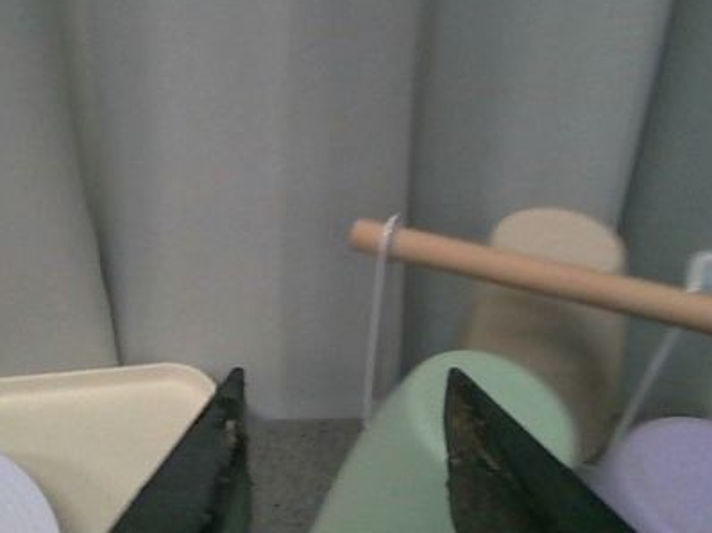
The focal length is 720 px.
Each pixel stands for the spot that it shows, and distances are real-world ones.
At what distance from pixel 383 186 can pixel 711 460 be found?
199 millimetres

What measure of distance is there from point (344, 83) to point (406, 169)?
0.064 m

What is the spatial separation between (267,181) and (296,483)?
165 millimetres

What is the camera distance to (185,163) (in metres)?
0.349

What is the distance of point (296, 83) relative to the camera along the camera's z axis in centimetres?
31.3

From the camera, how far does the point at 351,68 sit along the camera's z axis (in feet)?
1.046

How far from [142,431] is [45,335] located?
0.081m

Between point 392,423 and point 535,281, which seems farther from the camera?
point 535,281

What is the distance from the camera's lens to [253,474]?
1.290 ft

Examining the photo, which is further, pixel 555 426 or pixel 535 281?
pixel 535 281

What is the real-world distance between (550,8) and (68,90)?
23.2 centimetres

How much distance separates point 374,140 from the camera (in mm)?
346

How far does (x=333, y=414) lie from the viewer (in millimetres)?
431

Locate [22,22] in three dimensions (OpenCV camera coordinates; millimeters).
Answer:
(-150, -110, 300)

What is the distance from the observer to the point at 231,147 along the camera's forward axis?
0.337m

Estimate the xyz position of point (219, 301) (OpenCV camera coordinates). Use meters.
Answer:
(-0.077, 0.020, 0.397)

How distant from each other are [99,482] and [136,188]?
0.158 m

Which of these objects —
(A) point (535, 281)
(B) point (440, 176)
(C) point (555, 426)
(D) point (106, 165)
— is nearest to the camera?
(C) point (555, 426)

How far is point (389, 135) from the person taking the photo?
1.143 ft

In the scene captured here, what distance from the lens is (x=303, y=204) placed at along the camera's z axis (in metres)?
0.350

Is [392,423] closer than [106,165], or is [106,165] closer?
[392,423]

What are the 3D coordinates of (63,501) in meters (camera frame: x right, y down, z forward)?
(-0.152, 0.123, 0.361)

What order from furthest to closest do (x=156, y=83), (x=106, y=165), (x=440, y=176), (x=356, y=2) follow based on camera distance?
(x=440, y=176)
(x=106, y=165)
(x=156, y=83)
(x=356, y=2)
